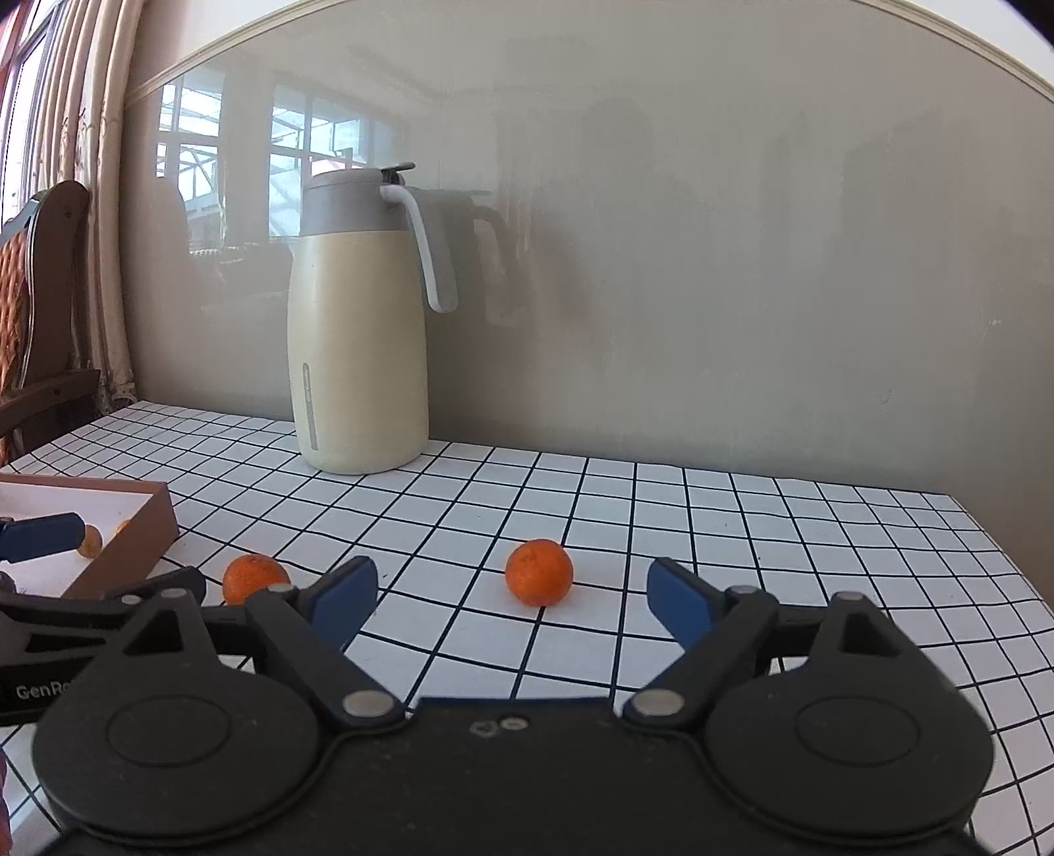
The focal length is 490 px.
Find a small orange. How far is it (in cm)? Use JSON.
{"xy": [539, 575], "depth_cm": 26.7}
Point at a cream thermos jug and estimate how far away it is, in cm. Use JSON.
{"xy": [371, 241], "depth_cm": 37.0}
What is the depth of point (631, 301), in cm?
45.0
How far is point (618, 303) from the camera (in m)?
0.454
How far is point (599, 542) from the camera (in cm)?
34.5
